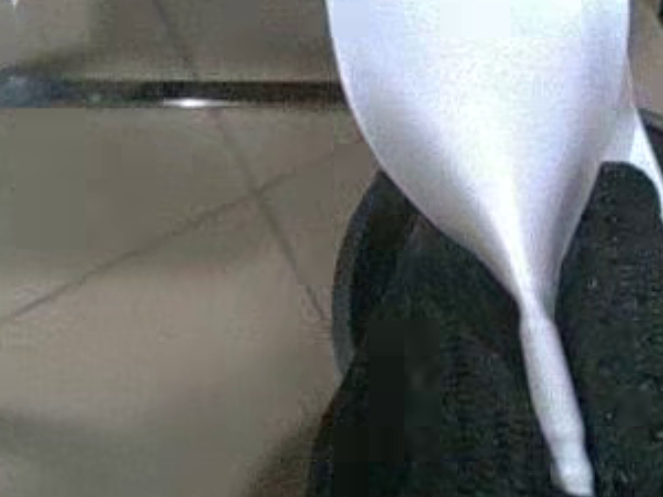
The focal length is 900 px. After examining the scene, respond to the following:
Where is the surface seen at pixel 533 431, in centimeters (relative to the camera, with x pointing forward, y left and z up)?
(6.2, -1.4, -1.2)

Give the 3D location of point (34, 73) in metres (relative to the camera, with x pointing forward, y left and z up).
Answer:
(0.844, 0.267, 0.159)

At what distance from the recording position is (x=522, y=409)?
6.2cm

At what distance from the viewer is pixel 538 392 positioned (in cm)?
6.4

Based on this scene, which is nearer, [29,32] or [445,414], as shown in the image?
[445,414]

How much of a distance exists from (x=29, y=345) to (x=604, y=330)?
0.73m

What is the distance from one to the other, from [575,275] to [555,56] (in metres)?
0.02

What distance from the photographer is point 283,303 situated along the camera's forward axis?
29.44 inches

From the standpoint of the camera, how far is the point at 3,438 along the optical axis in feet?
2.37

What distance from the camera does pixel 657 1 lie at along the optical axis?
80.0 centimetres

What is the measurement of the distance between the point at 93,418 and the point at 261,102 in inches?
11.48

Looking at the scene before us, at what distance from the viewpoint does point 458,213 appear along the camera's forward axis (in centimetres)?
7.3

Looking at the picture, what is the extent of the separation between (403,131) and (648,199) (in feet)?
0.07

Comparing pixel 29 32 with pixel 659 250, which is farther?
pixel 29 32

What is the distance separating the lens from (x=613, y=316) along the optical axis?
6.4 cm

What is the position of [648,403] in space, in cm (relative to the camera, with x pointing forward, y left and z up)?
(5.9, -2.1, -1.0)

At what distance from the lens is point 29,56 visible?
2.789ft

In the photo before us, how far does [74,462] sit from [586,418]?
69.5cm

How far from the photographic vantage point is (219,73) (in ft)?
2.71
